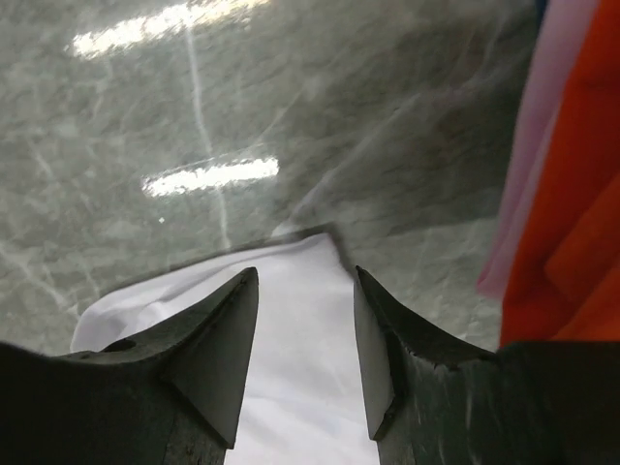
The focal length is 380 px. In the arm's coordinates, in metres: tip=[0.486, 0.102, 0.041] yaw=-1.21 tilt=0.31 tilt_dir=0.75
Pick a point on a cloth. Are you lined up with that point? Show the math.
Cloth: pixel (302, 411)
Going straight down, the gripper lands at: (312, 242)
Gap right in the image ~ -0.008 m
Gap up in the image ~ -0.141 m
Image right, in the arm's axes = (cos(yaw), sin(yaw)) = (cos(-1.21), sin(-1.21)) = (0.353, -0.936)
Image up, in the arm's axes = (-sin(yaw), cos(yaw)) = (0.936, 0.353)
Move = gap right * image right + gap up * image up = -0.008 * (0.353, -0.936) + (-0.141) * (0.936, 0.353) = (-0.135, -0.042) m
Target = tip + move = (0.486, 0.102) + (-0.135, -0.042) = (0.351, 0.060) m
Distance to move = sqrt((-0.135)**2 + (-0.042)**2) = 0.141 m
Lined up (within 0.02 m)? 0.141 >= 0.02, so no
